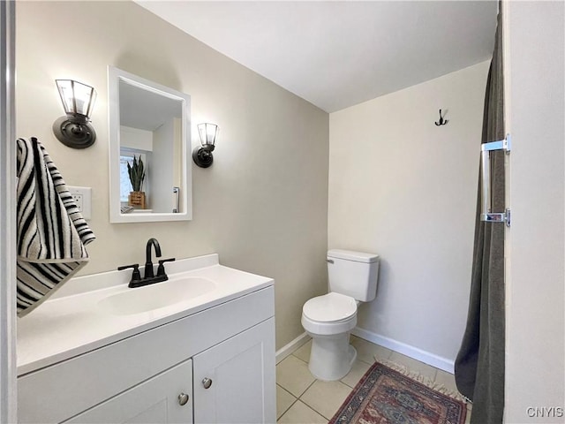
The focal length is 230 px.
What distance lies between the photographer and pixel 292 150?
6.31 feet

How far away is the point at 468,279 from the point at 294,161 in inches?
60.3

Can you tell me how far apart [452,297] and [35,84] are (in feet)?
8.38

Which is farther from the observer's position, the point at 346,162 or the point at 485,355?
the point at 346,162

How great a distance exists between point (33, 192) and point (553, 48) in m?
1.16

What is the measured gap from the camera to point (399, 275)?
191 centimetres

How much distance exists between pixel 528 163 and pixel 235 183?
1341mm

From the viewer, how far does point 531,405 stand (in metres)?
0.45

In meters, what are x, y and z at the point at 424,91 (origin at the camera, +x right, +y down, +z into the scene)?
(1.08, -0.92, 1.77)

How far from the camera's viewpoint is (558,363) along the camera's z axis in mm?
412

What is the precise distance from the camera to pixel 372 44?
1.38 m

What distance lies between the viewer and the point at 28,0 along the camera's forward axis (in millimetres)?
867

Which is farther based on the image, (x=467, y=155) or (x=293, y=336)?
(x=293, y=336)

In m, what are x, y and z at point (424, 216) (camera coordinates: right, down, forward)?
(1.09, 0.04, 1.78)

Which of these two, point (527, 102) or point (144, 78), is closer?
point (527, 102)

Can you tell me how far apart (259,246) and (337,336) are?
2.66ft

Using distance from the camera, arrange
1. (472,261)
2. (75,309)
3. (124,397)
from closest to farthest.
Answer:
1. (124,397)
2. (75,309)
3. (472,261)

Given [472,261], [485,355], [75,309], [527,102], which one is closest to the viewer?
[527,102]

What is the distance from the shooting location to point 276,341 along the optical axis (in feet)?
5.91

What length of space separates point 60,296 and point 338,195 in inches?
79.3

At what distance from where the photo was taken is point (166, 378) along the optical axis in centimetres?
75

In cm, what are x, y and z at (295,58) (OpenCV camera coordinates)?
(8, -100, 151)

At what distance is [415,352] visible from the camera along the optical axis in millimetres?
1831
